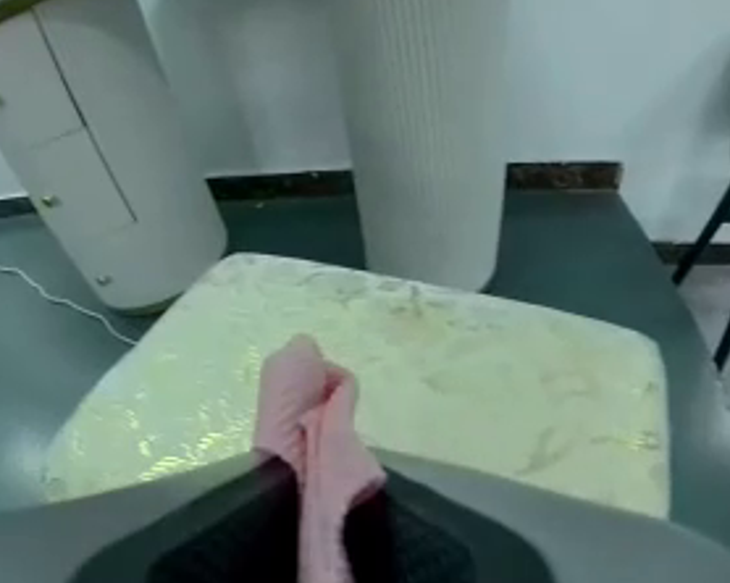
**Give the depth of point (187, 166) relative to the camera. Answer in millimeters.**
roughly 826 millimeters

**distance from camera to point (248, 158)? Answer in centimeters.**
roughly 113.1 centimeters

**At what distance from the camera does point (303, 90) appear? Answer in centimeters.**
roughly 96.6 centimeters

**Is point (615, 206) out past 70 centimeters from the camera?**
yep

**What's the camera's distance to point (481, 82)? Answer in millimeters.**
roughly 512 millimeters

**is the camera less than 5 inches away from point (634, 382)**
nope

